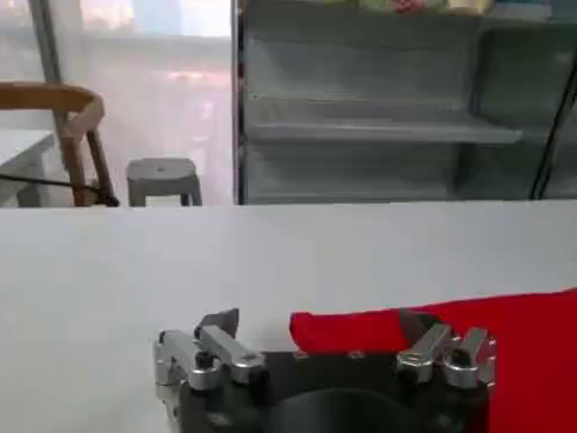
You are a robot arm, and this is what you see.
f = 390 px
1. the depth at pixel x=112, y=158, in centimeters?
168.8 cm
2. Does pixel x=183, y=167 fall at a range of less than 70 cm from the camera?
No
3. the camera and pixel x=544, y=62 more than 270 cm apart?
No
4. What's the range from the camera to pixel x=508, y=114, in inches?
52.7 in
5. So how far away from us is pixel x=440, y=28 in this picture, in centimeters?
141.6 cm
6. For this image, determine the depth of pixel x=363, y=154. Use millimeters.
1559 mm
